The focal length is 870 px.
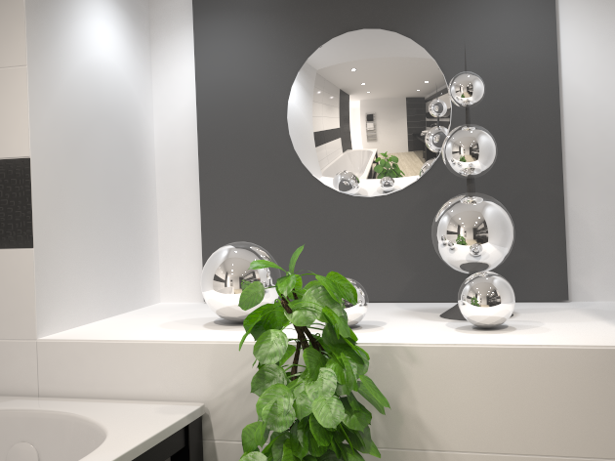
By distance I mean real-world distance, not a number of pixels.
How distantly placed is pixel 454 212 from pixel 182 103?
50.0 inches

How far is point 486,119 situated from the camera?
3.05m

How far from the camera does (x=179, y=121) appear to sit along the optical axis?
3.41m

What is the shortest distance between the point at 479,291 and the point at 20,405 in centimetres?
137

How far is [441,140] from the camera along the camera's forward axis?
309 cm

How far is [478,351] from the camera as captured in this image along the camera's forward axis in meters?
2.28

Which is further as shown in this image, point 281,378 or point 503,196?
point 503,196

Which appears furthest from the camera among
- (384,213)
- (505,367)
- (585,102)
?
(384,213)

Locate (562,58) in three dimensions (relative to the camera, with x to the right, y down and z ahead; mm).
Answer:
(888, -599, 2985)

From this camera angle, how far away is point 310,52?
10.5ft

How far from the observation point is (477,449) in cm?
230

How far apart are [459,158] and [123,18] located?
4.59 ft

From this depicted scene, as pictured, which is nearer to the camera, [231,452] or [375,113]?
[231,452]

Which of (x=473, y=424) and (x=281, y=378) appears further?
(x=473, y=424)

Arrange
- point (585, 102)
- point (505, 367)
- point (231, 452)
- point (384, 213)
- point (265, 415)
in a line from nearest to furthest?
point (265, 415)
point (505, 367)
point (231, 452)
point (585, 102)
point (384, 213)

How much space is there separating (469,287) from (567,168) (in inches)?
30.9

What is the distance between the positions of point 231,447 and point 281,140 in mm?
1235

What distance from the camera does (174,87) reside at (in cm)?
341

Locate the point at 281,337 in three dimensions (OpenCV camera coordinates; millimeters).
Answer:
(-61, 252, 2066)

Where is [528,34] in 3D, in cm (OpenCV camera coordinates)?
(77, -68, 299)

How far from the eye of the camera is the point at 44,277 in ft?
8.87

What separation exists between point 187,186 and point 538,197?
1.34 metres

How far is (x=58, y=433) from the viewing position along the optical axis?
2.46 metres
